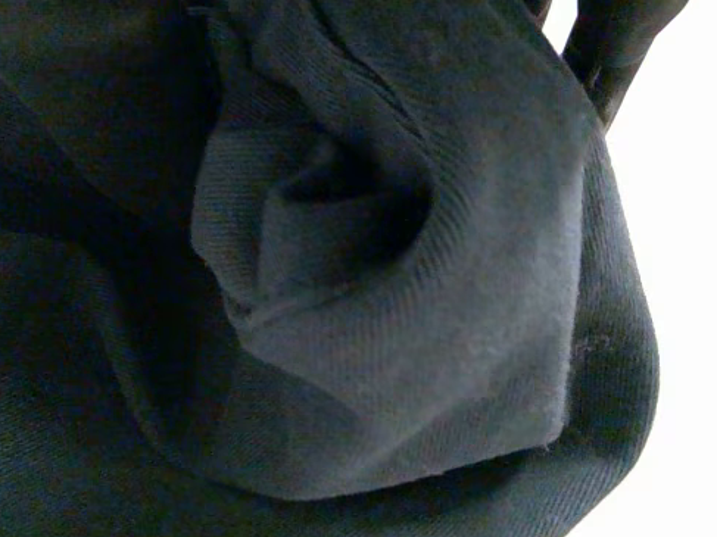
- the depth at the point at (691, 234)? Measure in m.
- 0.590 m
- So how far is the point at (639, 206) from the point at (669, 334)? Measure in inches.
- 5.1 in
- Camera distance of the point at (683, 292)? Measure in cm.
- 57.7 cm
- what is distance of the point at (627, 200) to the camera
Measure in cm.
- 58.9 cm
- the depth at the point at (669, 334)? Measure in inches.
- 22.3 in
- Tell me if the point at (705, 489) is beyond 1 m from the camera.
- no
